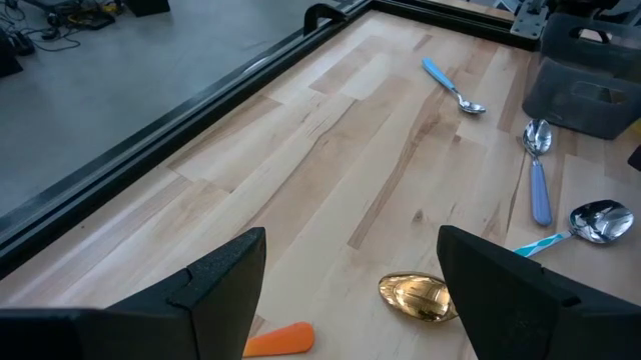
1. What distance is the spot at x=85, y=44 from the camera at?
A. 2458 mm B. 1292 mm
A. 2458 mm
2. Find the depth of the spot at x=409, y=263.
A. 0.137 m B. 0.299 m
B. 0.299 m
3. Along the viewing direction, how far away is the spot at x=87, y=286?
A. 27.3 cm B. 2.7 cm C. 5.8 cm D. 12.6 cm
A. 27.3 cm
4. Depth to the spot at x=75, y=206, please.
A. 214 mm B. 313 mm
B. 313 mm
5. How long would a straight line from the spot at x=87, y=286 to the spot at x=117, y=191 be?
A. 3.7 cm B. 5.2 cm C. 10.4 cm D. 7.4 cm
C. 10.4 cm
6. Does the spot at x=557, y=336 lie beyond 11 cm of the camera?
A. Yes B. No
B. No
